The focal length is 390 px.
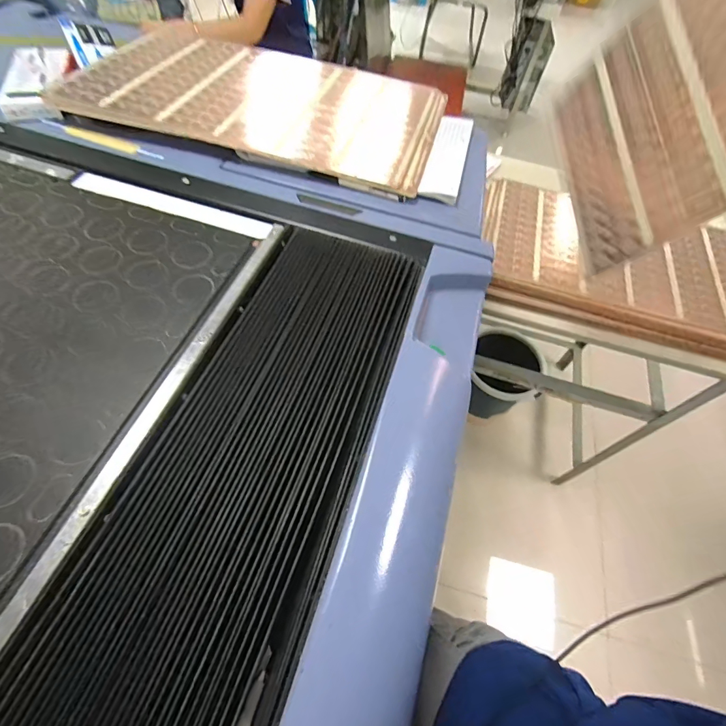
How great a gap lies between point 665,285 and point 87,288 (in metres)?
0.887

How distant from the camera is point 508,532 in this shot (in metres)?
1.272

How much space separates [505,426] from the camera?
4.293 feet

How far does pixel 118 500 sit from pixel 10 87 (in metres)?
0.611

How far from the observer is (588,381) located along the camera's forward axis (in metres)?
1.477

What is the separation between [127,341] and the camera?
0.369 m

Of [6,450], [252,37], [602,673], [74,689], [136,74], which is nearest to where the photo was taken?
[74,689]

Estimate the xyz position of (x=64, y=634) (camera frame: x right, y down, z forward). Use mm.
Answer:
(-194, 177, 255)

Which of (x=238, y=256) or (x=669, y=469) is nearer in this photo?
(x=238, y=256)

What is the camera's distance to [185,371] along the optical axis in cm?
35.9

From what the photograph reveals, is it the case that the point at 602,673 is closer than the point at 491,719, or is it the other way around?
the point at 491,719

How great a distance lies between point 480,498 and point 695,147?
1.100 metres

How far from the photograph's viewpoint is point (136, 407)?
1.115 ft

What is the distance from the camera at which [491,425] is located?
1.300 m

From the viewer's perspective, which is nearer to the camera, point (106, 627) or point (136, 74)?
point (106, 627)

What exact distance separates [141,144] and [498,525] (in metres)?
1.334

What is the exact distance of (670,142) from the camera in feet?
1.428

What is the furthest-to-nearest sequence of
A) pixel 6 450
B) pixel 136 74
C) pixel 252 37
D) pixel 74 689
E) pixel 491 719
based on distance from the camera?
pixel 252 37 → pixel 136 74 → pixel 491 719 → pixel 6 450 → pixel 74 689

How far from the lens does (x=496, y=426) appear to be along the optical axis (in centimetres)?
130.4

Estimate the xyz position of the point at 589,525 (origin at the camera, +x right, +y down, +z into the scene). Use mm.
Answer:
(717, 513, 1236)

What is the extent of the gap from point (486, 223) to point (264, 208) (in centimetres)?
47.3

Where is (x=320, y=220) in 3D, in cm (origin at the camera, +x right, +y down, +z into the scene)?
(-5.2, -17.6, 48.4)

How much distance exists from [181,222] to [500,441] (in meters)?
1.163
